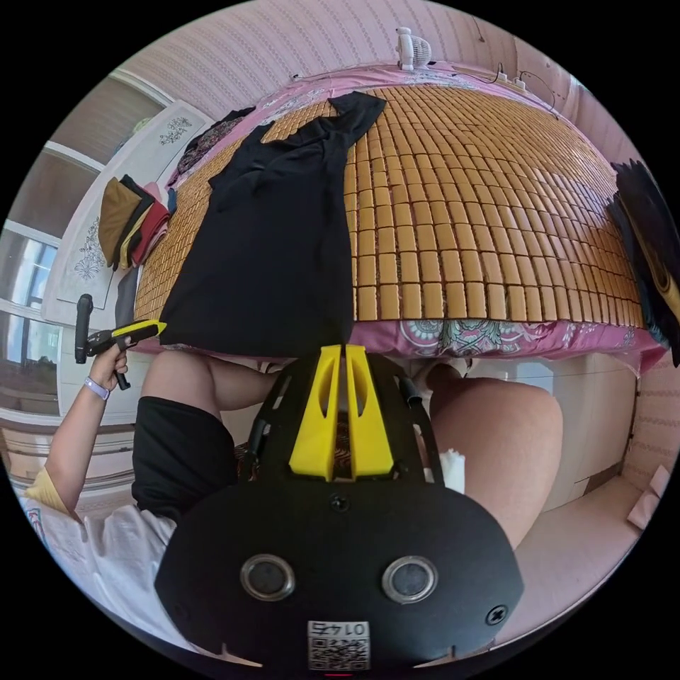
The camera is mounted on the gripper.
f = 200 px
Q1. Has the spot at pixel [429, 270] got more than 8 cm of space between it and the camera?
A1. yep

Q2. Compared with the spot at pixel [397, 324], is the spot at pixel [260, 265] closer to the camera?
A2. nope

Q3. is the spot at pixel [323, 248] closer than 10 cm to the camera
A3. nope

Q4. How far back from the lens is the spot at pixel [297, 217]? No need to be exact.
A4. I'd say 24 cm.

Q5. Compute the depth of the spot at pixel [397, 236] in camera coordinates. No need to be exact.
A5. About 20 cm.

